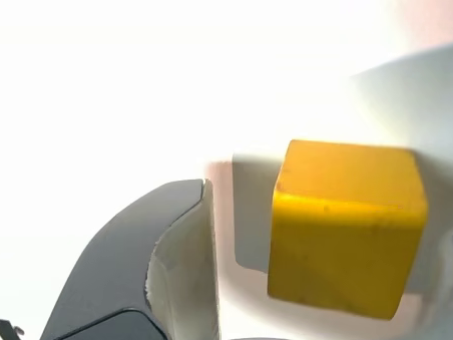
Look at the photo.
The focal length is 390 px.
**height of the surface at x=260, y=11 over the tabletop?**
about 0.0 cm

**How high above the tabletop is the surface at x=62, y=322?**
about 9.4 cm

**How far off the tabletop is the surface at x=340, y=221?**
about 4.6 cm

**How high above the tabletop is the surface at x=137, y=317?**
about 9.0 cm

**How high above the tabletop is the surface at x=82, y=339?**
about 9.7 cm

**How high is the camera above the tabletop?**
about 13.4 cm

